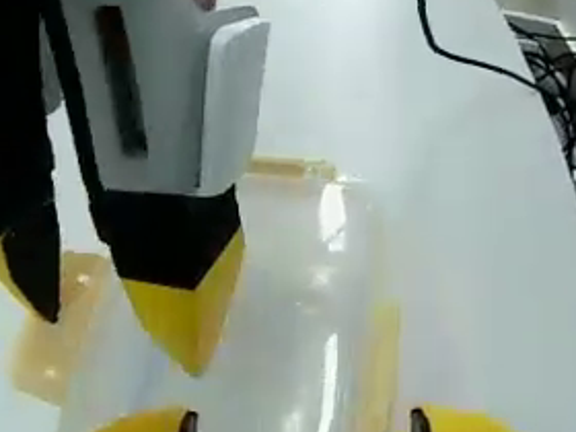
Need depth of the spot at (319, 416) from the camera. Roughly is fine. Reply in plain English. Answer: I'd say 0.19 meters.
Need depth of the spot at (291, 324) from the camera. Roughly is fine. Reply in plain English. Answer: I'd say 0.22 meters.
Need depth of the spot at (556, 128) from the camera. Roughly is fine. Reply in plain English. Answer: I'd say 0.44 meters.
Need depth of the spot at (492, 358) from the camera. Roughly is fine. Reply in plain English. Answer: I'd say 0.20 meters.
